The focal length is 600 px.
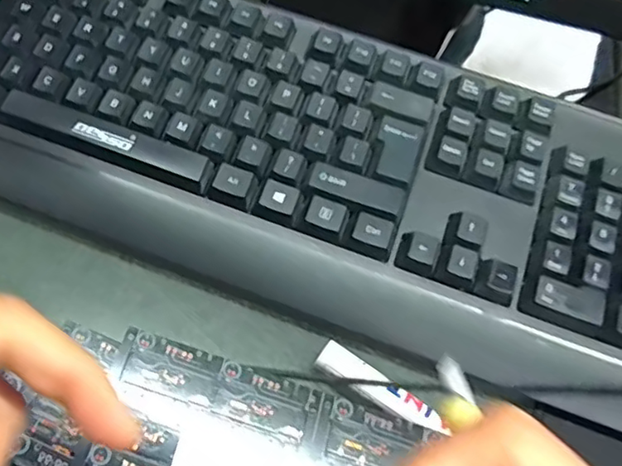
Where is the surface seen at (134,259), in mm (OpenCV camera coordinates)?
(-92, 14, 297)

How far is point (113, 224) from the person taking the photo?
295mm

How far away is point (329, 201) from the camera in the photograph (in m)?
0.30

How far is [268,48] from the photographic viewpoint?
0.33 metres

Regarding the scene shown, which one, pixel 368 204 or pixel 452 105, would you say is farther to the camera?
pixel 452 105

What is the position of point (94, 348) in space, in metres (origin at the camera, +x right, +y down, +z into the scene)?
(-0.089, 0.047, 0.229)

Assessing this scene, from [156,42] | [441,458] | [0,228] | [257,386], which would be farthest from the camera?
[156,42]

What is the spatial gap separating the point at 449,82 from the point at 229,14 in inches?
4.88

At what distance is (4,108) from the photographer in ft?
0.95

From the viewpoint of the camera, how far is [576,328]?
0.30m

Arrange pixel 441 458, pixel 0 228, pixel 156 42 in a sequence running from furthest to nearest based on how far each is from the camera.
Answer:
pixel 156 42, pixel 0 228, pixel 441 458

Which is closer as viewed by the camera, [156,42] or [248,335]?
[248,335]

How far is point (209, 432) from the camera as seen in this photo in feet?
0.73

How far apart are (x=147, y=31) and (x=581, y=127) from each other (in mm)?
235

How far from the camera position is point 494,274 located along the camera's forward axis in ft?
0.99

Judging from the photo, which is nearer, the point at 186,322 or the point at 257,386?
the point at 257,386

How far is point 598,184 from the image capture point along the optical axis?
0.33 meters

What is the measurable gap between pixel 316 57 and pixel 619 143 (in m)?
0.16

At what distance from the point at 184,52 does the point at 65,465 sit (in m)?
0.22

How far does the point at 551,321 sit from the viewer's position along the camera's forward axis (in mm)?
301

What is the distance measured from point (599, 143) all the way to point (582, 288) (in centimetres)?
8.4

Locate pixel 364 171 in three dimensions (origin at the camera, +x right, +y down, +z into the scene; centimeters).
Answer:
(2.4, -3.0, 31.1)

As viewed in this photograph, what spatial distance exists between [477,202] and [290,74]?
4.57 inches
